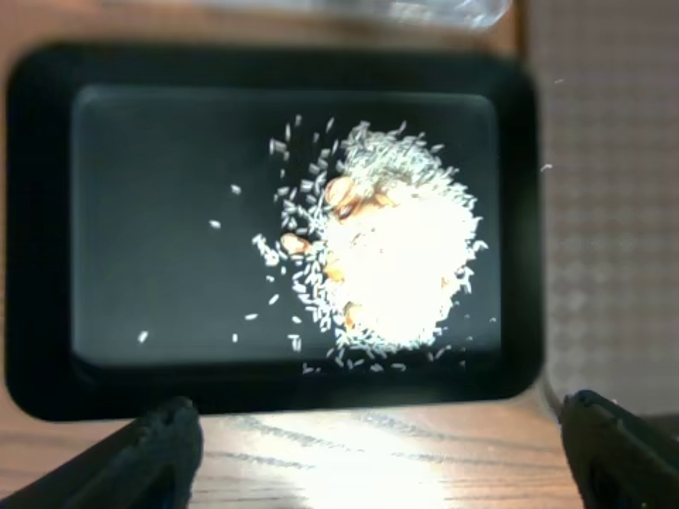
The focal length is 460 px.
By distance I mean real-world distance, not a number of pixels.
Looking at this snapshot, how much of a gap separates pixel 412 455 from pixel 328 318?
0.321 feet

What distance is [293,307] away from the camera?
0.271 m

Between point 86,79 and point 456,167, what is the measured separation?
0.213 meters

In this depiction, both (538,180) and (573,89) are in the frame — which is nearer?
(538,180)

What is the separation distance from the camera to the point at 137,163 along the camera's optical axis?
27.0cm

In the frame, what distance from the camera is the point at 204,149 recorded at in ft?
0.888

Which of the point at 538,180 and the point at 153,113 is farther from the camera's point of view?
the point at 153,113

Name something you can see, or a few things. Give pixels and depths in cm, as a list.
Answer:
- black tray (48,283): 25.3 cm

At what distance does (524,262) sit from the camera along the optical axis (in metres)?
0.259

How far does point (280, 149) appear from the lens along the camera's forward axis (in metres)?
0.272

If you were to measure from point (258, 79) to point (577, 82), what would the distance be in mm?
197

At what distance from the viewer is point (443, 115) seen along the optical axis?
27.5 centimetres

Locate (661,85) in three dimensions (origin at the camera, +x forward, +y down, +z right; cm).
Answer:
(28.0, -11.0, 20.9)

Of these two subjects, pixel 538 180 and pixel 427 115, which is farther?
pixel 427 115

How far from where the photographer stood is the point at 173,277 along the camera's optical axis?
269 millimetres

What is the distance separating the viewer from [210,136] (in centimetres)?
27.1

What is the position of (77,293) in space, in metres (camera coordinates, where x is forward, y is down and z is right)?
(0.267, 0.022, -0.145)

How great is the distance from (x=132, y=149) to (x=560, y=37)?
0.879 ft
